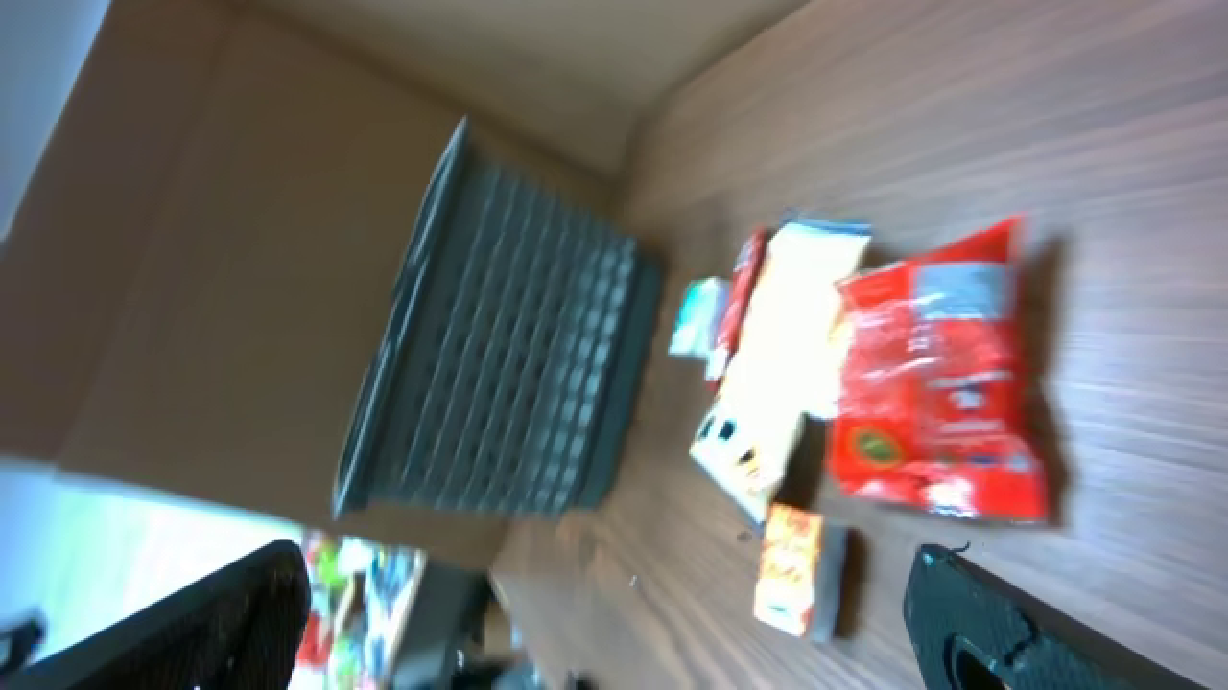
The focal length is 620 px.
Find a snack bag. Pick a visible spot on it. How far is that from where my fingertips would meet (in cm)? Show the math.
Where the fingertips would meet: pixel (606, 571), depth: about 9.5 cm
Snack bag: pixel (931, 453), depth: about 32.1 cm
Forward = object depth - fingertip depth = 32.1 - 9.5 = 22.6 cm
Right of the fingertips: about 16.8 cm
Down from the fingertips: about 2.2 cm
Distance = sqrt(forward^2 + right^2 + down^2) = sqrt(22.6^2 + 16.8^2 + 2.2^2) = 28.2 cm
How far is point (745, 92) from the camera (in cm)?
70.4
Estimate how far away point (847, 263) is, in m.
0.405
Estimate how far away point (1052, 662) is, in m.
0.065
